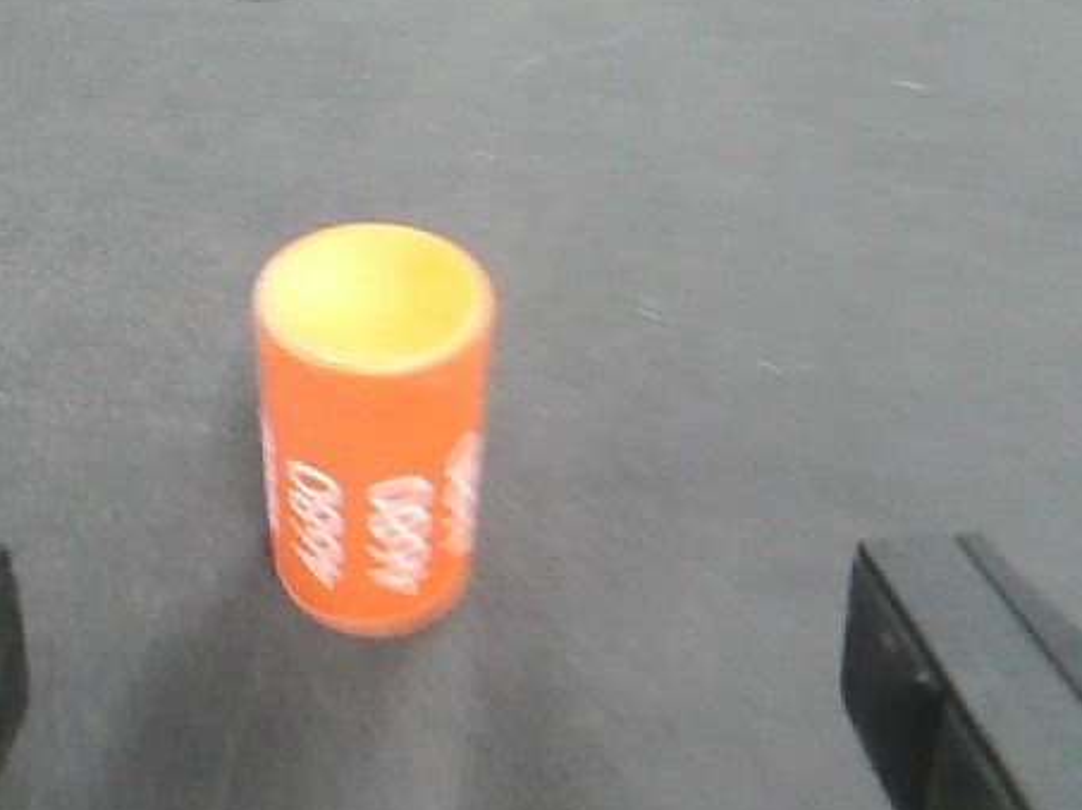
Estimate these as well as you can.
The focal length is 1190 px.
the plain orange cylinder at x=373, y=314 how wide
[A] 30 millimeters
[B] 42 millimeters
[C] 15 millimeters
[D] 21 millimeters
[B]
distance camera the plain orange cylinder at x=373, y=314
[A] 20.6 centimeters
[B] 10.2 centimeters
[A]
